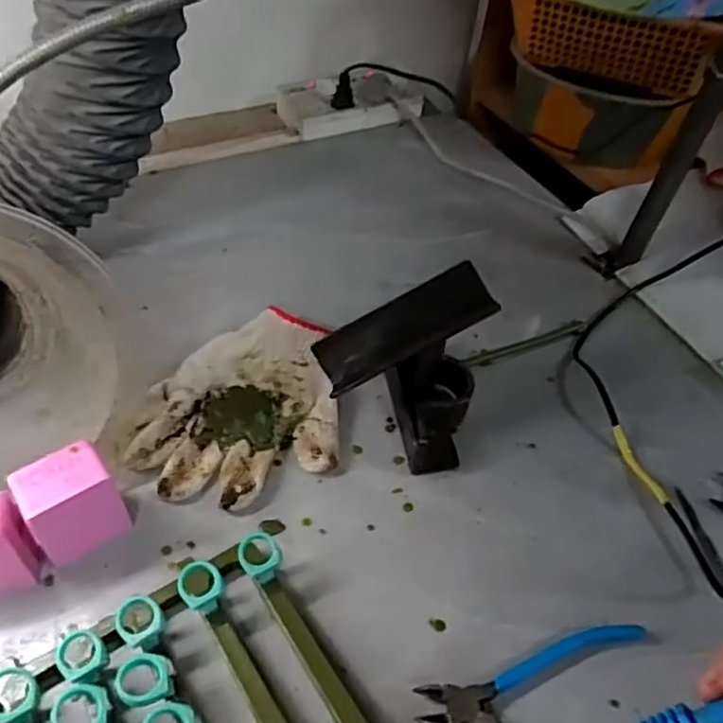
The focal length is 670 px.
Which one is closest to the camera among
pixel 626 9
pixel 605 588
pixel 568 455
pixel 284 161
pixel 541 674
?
pixel 541 674

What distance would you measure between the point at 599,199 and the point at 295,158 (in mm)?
363

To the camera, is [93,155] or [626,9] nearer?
[93,155]

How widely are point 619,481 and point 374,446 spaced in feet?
0.634

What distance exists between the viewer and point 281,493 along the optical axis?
495 millimetres

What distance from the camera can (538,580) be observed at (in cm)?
45.6

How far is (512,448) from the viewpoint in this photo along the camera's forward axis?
0.538m

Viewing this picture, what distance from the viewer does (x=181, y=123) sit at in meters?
0.888

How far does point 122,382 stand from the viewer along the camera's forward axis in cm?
45.4

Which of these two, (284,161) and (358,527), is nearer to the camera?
(358,527)

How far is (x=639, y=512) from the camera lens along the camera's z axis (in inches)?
19.64

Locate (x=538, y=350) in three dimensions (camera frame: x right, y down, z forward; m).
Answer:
(0.163, -0.010, 0.613)

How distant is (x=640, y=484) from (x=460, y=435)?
141mm

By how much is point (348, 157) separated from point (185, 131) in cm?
22.9

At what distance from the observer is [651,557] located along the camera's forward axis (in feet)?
1.543

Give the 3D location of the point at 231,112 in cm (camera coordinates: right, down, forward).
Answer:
(-18.0, -34.5, 92.6)

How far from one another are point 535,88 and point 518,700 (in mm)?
680

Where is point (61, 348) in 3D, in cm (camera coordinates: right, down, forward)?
(-21.9, -0.9, 48.7)

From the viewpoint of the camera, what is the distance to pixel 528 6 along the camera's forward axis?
74.0cm

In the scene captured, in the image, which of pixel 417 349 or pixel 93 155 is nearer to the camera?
pixel 417 349

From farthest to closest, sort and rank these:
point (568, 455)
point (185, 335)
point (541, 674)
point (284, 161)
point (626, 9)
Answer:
point (284, 161) → point (626, 9) → point (185, 335) → point (568, 455) → point (541, 674)

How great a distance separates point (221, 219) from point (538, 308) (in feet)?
1.124

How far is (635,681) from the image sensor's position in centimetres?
41.2
